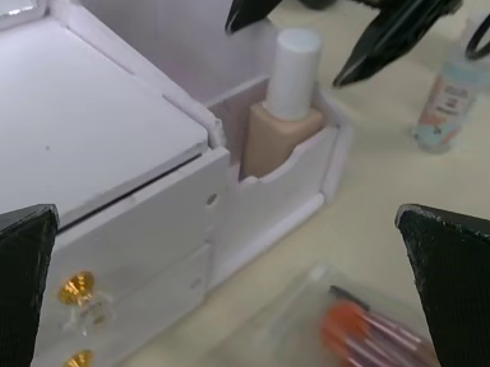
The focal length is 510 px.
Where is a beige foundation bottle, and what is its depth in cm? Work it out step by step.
Pixel: (283, 112)
Edge pixels: (279, 164), (298, 29)
Size in the image = sqrt((298 - 279)^2 + (164 - 29)^2) = 136 px
Physical size: about 7.4 cm
Distance from the camera = focal length * physical size / size in the image = 510 * 7.4 / 136 = 27.8 cm
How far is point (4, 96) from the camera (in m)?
0.214
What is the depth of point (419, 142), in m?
0.386
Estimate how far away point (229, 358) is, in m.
0.255
